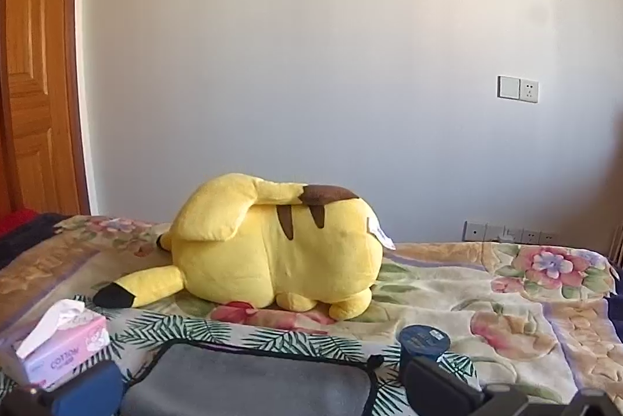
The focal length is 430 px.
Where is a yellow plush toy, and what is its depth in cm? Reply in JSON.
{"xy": [252, 240], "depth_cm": 71.9}
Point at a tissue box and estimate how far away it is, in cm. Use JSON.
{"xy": [48, 366], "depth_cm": 49.5}
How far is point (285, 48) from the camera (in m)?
1.503
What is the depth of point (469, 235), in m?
1.576
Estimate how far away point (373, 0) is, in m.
1.342
